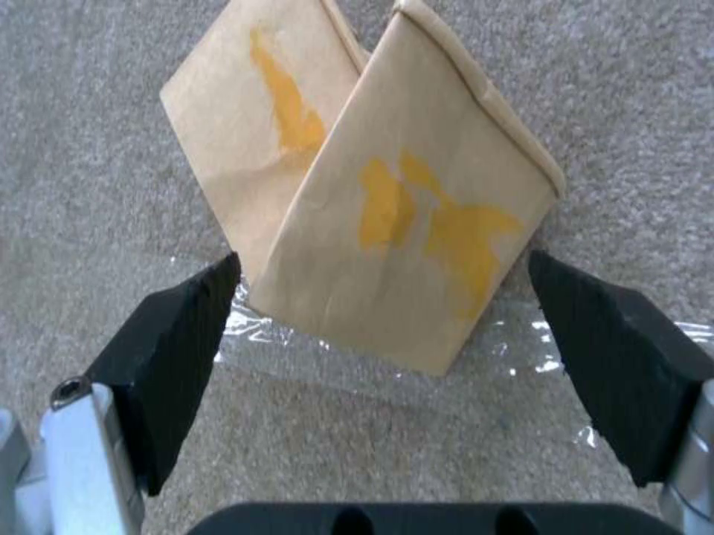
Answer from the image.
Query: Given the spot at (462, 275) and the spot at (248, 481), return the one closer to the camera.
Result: spot at (462, 275)
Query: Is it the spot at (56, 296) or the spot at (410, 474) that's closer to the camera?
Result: spot at (410, 474)
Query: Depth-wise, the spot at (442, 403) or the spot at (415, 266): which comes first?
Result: spot at (415, 266)
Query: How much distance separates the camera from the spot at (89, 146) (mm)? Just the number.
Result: 256
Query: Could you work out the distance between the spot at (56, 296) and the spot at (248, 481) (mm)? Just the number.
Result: 176
